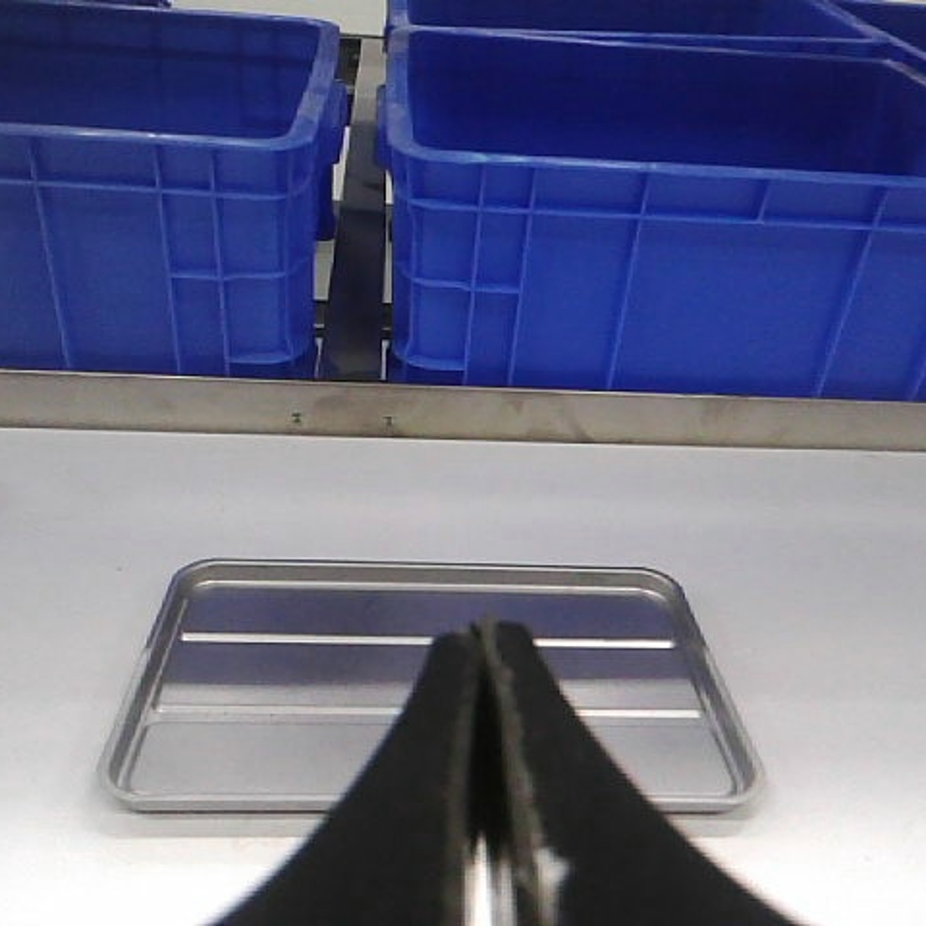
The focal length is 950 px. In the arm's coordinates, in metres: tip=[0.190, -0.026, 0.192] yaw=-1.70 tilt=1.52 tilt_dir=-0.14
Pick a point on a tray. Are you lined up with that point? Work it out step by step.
Tray: at (278, 678)
Spot straight below the gripper: below the picture
Gap right in the picture: about -0.068 m
Gap up in the picture: about 0.224 m
Picture right, in the arm's axes = (cos(yaw), sin(yaw)) = (cos(-1.70), sin(-1.70)) = (-0.129, -0.992)
Picture up, in the arm's axes = (-sin(yaw), cos(yaw)) = (0.992, -0.129)
Move = gap right * picture right + gap up * picture up = -0.068 * (-0.129, -0.992) + 0.224 * (0.992, -0.129) = (0.231, 0.039) m
Goal = tip + move = (0.190, -0.026) + (0.231, 0.039) = (0.421, 0.013) m
Distance to move = sqrt(0.231^2 + 0.039^2) = 0.234 m
Lined up (within 0.02 m)? 0.234 >= 0.02, so no
